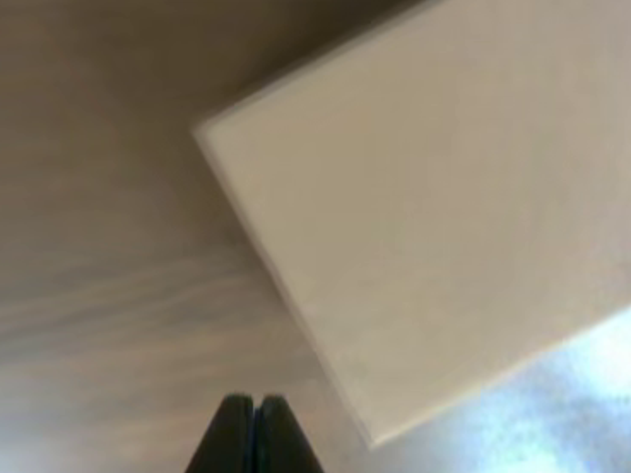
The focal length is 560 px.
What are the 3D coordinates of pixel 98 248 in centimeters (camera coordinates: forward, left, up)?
(30.1, 12.2, -0.7)

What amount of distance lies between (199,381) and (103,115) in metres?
0.161

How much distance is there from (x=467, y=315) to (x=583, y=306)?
4.3 centimetres

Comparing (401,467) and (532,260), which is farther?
(401,467)

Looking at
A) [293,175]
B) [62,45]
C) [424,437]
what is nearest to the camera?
[293,175]

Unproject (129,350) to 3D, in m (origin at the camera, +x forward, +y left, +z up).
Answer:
(0.313, 0.108, -0.066)

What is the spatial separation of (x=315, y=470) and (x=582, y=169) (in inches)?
7.15

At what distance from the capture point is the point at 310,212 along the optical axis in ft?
0.673

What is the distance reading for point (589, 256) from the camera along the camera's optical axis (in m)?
0.212

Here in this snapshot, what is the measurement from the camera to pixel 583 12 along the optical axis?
213 millimetres

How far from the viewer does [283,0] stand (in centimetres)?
29.6

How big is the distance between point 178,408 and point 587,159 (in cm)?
24.9

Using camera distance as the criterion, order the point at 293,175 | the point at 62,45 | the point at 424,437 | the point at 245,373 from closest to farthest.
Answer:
the point at 293,175 < the point at 62,45 < the point at 245,373 < the point at 424,437

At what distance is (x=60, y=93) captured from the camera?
11.20 inches

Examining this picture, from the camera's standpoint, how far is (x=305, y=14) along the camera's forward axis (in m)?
0.299

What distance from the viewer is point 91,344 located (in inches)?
12.17

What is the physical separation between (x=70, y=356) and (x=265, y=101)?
0.655 ft

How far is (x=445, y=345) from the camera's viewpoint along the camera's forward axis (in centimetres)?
20.8

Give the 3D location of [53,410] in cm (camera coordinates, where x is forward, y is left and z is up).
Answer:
(31.2, 15.2, -10.2)

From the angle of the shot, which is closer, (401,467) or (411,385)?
(411,385)

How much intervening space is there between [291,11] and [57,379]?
0.809 feet

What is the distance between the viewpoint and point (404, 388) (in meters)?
0.207

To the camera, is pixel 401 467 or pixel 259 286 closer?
pixel 259 286
